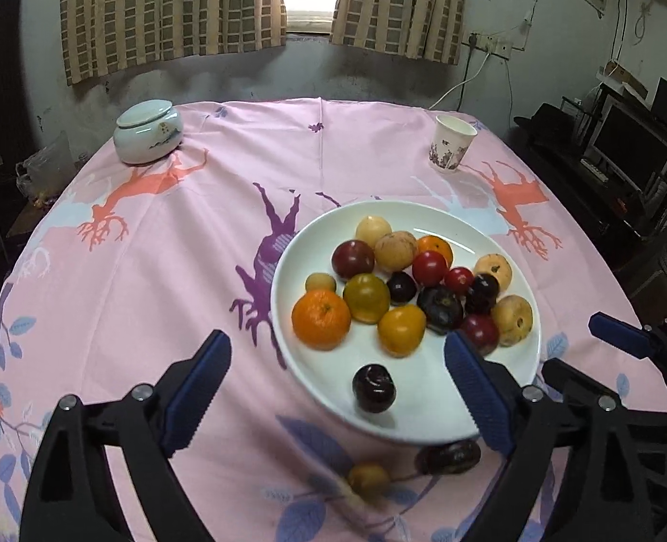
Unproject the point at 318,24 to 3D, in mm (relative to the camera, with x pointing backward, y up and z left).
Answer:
(-767, 854, 56)

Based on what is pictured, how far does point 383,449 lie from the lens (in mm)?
192

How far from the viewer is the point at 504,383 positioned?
0.08m

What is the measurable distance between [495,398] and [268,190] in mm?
355

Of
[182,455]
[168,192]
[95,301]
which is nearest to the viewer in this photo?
[182,455]

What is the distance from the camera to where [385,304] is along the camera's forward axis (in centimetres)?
24.3

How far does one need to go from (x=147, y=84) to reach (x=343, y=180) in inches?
40.38

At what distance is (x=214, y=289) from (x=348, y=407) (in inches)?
6.45

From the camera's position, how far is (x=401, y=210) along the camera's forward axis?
1.079 ft

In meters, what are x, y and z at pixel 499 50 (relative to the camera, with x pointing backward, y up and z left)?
(-0.828, 0.905, -0.699)

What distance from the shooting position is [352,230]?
31.1 centimetres

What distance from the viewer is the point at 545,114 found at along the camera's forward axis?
869mm

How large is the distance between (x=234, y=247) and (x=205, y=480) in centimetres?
23.1

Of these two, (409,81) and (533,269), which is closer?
(533,269)

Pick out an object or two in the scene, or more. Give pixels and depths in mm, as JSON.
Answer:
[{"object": "pink printed tablecloth", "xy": [154, 244], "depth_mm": 297}, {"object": "small yellow fruit", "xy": [368, 478], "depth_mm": 163}, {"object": "dark purple plum", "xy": [374, 387], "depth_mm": 187}, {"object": "round white plate", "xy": [337, 393], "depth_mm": 208}]

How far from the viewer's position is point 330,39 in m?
0.73

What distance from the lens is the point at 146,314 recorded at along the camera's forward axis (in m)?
0.24

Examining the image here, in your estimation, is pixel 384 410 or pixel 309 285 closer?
pixel 384 410
